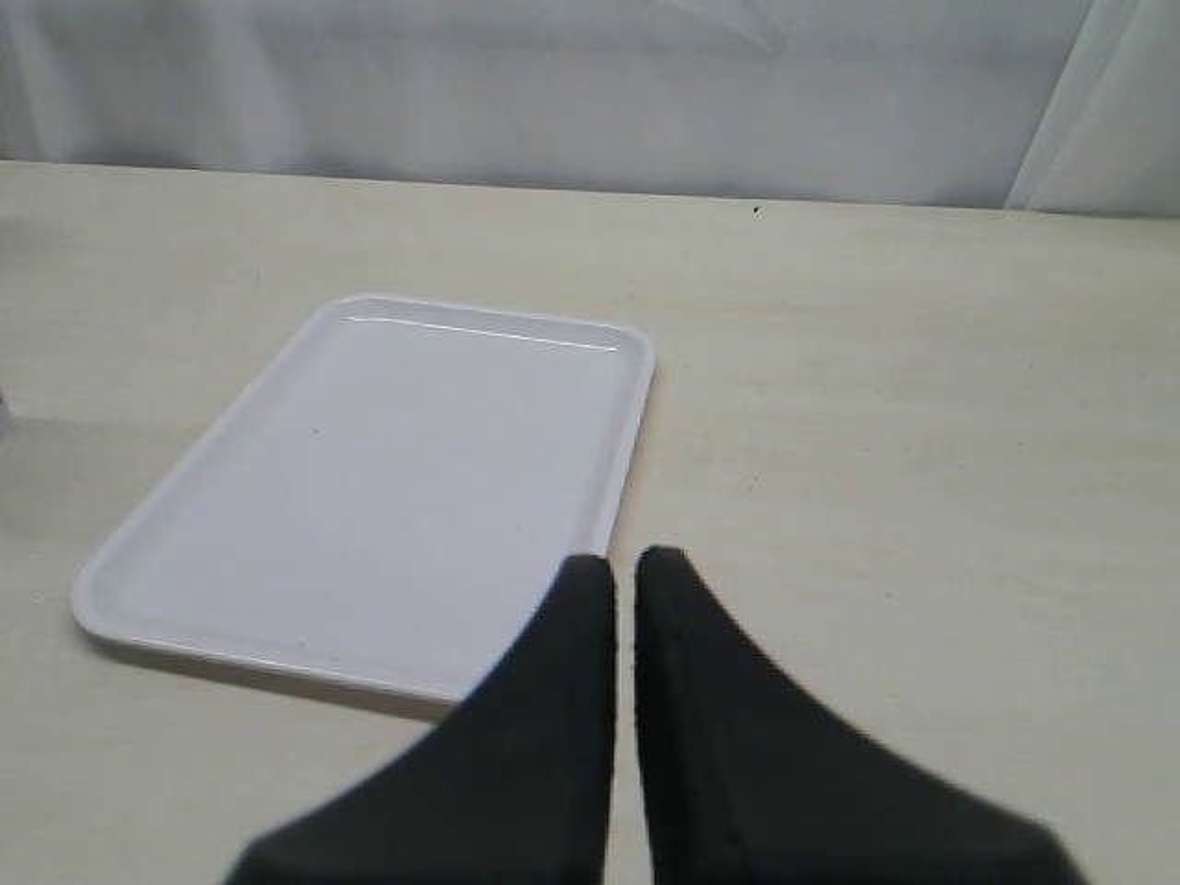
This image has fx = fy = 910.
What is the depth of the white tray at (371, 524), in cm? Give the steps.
Physical size ≈ 19.6 cm
Edge pixels: (189, 454), (610, 527)
Apparent size = √((610 − 189)² + (527 − 454)²) = 427 px
Distance = focal length × physical size ÷ apparent size = 910 × 19.6 ÷ 427 = 41.8 cm
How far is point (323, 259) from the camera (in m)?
0.593
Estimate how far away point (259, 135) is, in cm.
70.1
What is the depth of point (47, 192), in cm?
67.0
